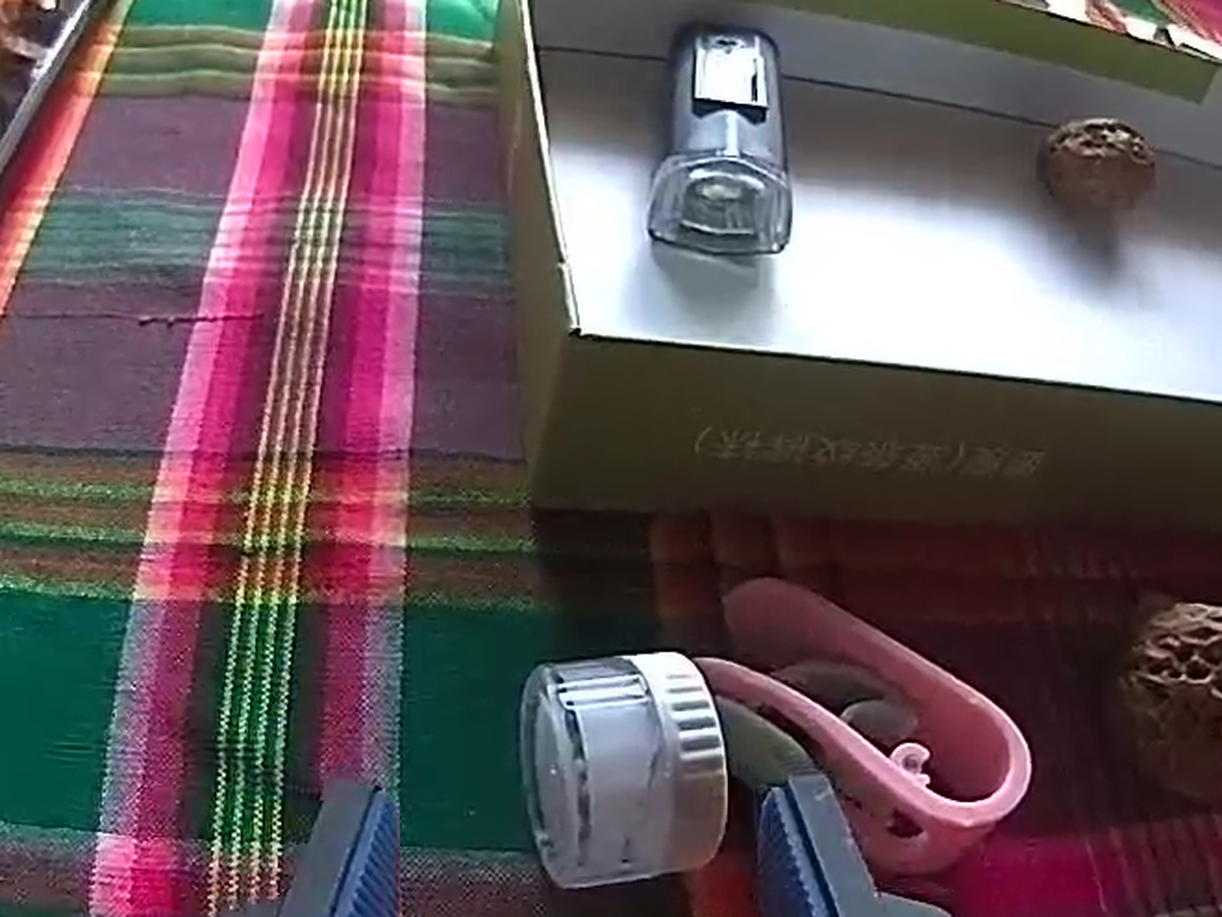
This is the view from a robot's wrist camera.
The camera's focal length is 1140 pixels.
Suppose the picture is drawn on a screen starting at its top row. Which shows up first, the small flashlight located at (717, 199) or the walnut located at (1200, 693)?
Answer: The small flashlight
From the camera's viewpoint, should the small flashlight located at (717, 199) be moved left or right to close the sideways gap to the walnut located at (1200, 693)?
Answer: Right
Discarding the one that sits lower in the picture, which of the small flashlight located at (717, 199) or the walnut located at (1200, 693) is kept?
Answer: The small flashlight
Does a push to the left in the image carry the small flashlight located at (717, 199) toward or away from the walnut located at (1200, 693)?
Answer: Away from
